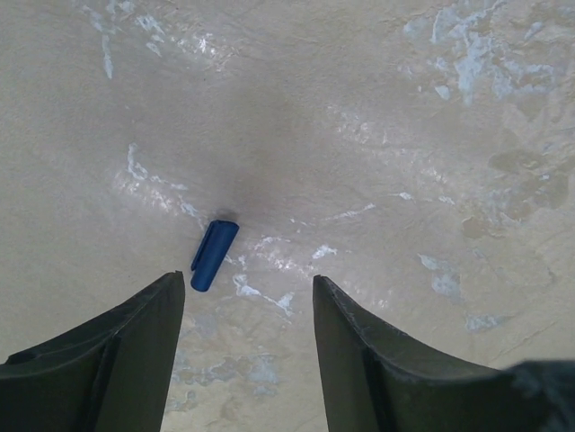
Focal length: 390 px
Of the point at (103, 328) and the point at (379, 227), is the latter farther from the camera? Yes.
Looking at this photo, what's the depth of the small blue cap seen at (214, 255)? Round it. About 20 cm.
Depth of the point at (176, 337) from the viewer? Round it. About 13 cm.
